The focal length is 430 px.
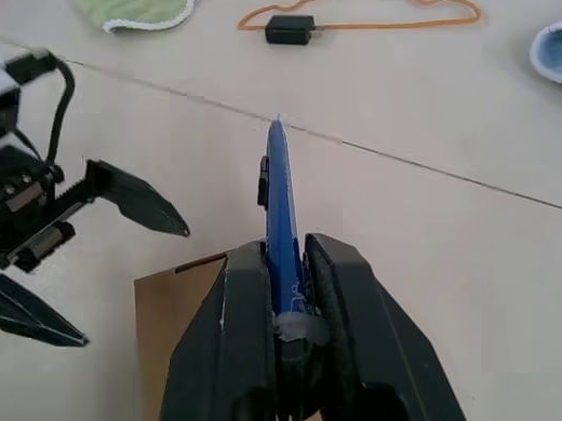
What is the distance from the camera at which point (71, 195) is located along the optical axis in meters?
0.244

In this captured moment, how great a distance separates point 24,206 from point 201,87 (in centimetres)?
29.9

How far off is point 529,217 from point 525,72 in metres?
0.176

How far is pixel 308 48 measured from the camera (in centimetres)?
48.9

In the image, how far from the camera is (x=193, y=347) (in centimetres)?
6.2

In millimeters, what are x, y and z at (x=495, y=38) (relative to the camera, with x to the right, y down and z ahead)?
(226, -181, 456)

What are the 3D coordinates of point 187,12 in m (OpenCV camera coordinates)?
(-0.124, -0.264, 0.568)

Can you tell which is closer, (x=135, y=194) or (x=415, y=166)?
(x=135, y=194)

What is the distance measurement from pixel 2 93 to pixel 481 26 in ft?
1.537

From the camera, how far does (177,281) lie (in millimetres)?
265

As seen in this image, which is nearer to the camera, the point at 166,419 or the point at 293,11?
the point at 166,419

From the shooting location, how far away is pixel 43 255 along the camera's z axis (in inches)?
9.14

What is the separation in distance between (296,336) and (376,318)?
13 millimetres

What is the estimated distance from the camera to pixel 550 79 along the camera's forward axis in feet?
1.327

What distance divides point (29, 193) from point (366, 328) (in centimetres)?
20.6

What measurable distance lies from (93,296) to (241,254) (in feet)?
0.941

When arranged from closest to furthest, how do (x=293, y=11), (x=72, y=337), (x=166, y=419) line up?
(x=166, y=419) < (x=72, y=337) < (x=293, y=11)

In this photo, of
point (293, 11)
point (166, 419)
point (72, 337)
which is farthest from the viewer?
point (293, 11)

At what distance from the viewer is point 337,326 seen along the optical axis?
6.6 centimetres

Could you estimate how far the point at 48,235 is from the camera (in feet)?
0.763

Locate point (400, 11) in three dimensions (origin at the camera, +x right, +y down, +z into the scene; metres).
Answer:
(0.139, -0.233, 0.504)

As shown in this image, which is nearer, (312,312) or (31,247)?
(312,312)

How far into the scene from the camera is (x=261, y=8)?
55.3 cm
